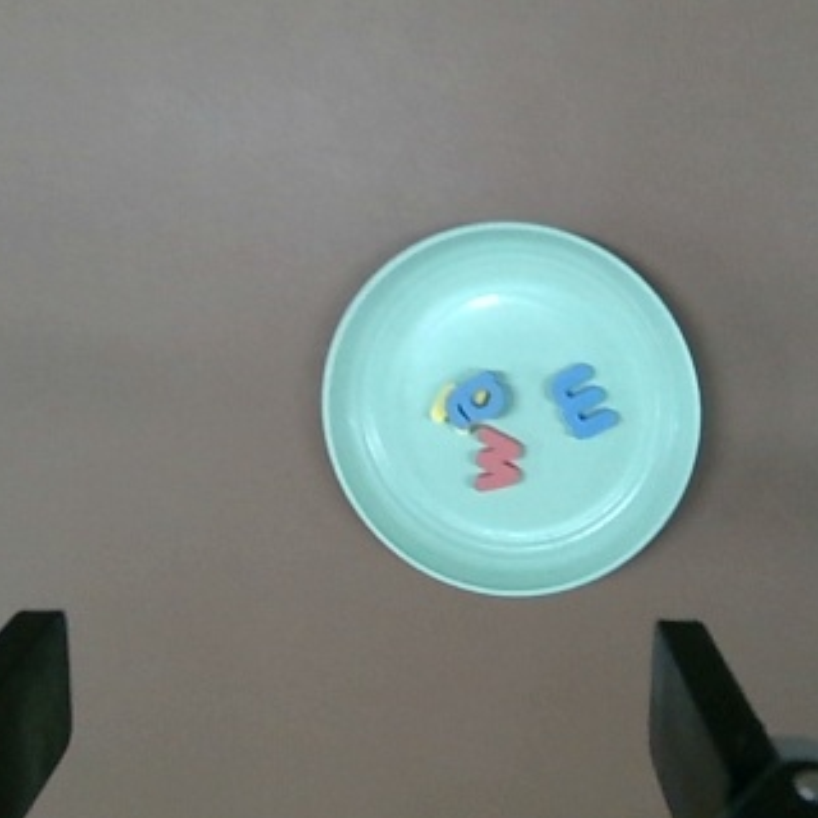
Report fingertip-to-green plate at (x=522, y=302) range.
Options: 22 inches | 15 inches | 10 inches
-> 15 inches
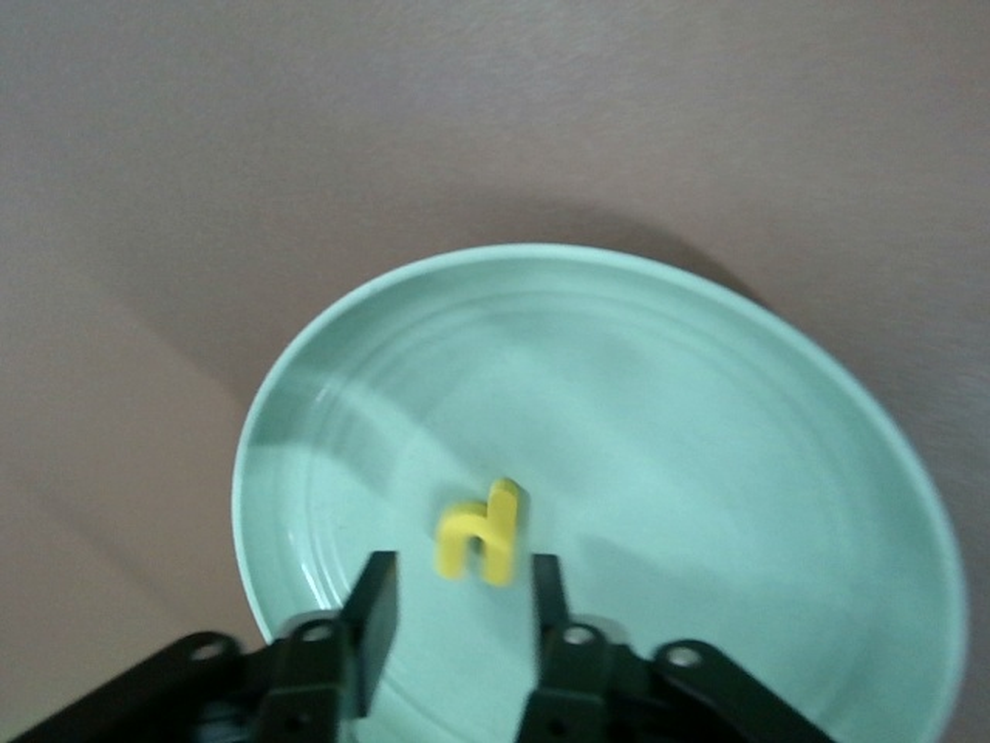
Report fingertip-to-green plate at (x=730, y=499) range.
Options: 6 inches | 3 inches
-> 3 inches
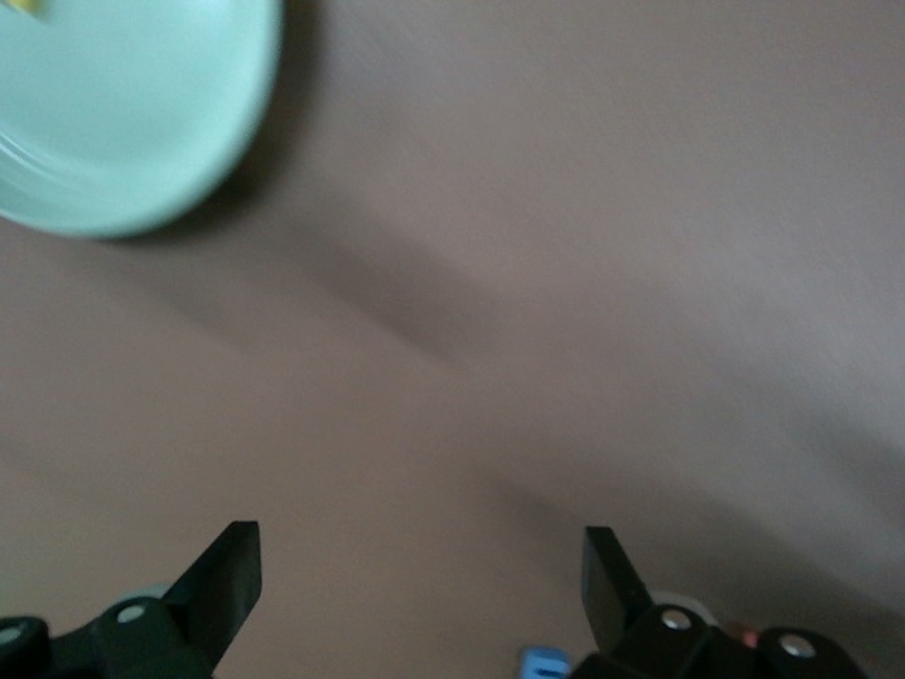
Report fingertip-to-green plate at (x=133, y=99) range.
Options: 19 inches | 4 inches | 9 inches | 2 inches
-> 9 inches
